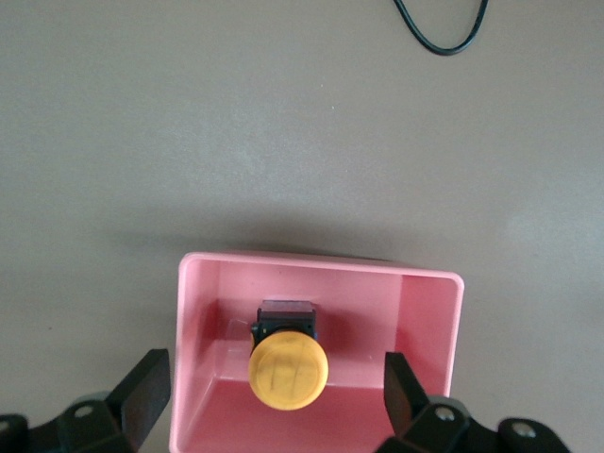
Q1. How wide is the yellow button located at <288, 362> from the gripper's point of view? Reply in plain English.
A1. The yellow button located at <288, 362> has a width of 1.5 in.

